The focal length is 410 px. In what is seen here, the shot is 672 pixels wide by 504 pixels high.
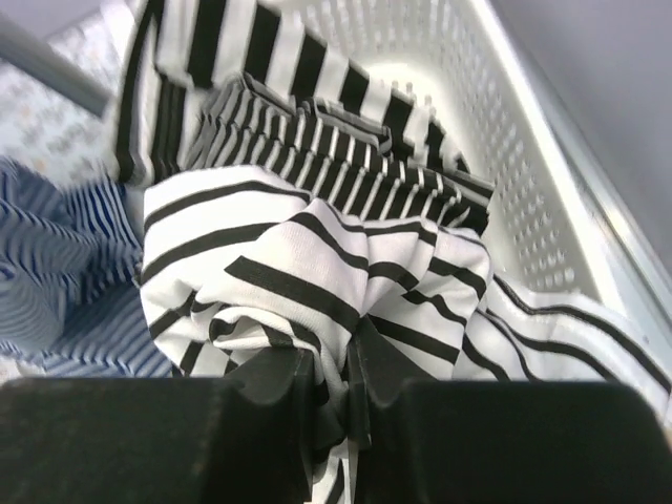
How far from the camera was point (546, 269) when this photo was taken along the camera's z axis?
0.251 metres

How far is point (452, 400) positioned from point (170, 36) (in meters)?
0.315

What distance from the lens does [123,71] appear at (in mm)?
283

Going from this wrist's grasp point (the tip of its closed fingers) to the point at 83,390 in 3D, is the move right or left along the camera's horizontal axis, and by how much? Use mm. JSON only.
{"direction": "left", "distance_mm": 20}

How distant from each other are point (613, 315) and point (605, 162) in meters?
0.171

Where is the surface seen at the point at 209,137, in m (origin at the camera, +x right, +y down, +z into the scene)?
(-0.078, -0.073, 0.251)

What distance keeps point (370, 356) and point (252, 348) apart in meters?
0.034

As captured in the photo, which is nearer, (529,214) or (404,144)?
(529,214)

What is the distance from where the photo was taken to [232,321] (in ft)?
0.356

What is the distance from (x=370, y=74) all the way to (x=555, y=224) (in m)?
0.205

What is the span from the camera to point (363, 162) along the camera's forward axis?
0.253 metres

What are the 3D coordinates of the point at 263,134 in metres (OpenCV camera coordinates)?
(-0.043, -0.072, 0.243)

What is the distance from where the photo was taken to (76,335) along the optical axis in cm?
33.0

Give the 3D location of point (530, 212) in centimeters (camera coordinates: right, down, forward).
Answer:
(12.2, -2.8, 25.7)

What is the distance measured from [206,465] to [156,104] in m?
0.299

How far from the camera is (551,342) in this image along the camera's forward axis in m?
0.198

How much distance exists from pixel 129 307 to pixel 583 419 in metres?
0.355

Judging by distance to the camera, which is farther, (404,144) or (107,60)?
(107,60)

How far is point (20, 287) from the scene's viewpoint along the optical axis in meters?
0.230

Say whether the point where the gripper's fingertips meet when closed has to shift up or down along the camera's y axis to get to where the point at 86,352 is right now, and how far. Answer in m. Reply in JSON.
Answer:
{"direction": "down", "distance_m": 0.056}

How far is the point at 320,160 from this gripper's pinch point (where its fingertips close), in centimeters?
12.6

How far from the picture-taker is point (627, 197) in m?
0.300

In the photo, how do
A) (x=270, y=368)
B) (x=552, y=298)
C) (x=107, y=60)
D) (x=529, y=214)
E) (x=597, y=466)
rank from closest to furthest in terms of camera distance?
(x=597, y=466)
(x=270, y=368)
(x=552, y=298)
(x=529, y=214)
(x=107, y=60)

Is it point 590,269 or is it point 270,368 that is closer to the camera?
point 270,368

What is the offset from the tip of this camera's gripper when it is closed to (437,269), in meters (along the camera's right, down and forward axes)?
(0.040, -0.014, 0.008)

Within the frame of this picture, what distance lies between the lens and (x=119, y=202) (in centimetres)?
36.6

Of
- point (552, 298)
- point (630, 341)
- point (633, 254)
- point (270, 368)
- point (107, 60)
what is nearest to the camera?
point (270, 368)
